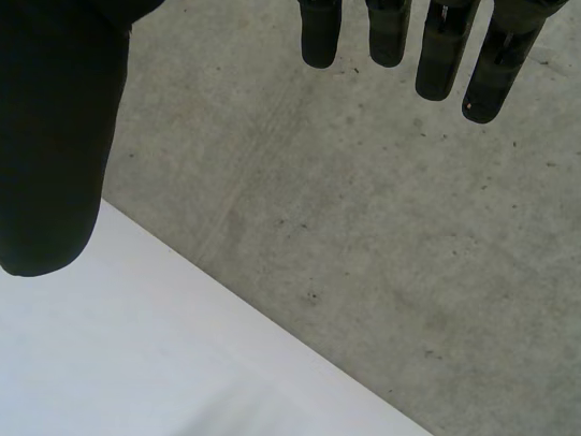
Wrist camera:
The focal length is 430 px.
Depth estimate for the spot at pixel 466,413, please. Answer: It's 0.651 metres away.
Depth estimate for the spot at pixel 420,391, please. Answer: It's 0.669 metres away.
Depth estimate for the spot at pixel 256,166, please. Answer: It's 0.725 metres away.
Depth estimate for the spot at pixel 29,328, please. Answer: It's 0.409 metres away.
